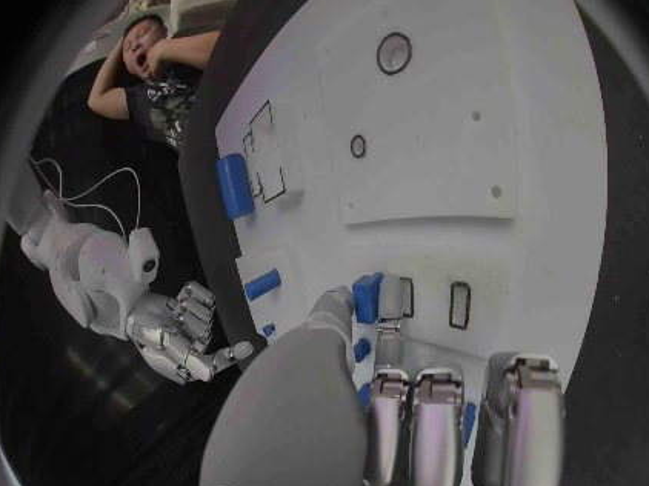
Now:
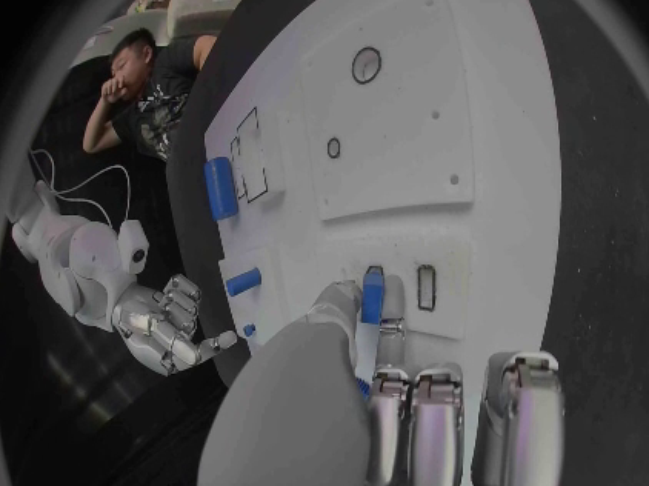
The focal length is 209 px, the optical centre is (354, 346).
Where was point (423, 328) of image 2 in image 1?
[453, 345]
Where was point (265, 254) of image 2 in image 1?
[284, 255]
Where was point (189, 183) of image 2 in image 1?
[203, 179]
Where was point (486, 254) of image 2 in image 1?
[525, 274]
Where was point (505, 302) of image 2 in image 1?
[540, 325]
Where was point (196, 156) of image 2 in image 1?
[207, 152]
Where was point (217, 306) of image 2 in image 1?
[235, 306]
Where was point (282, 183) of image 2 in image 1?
[300, 183]
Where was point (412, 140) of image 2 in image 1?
[449, 143]
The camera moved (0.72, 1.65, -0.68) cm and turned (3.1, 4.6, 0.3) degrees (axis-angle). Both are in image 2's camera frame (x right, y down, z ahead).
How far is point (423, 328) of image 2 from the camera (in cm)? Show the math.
Same point in image 1: (453, 345)
Lens distortion: too large to triangulate
Depth ≈ 13.9 cm
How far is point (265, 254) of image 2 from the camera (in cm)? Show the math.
Same point in image 1: (284, 255)
Lens distortion: too large to triangulate
Depth ≈ 20.0 cm
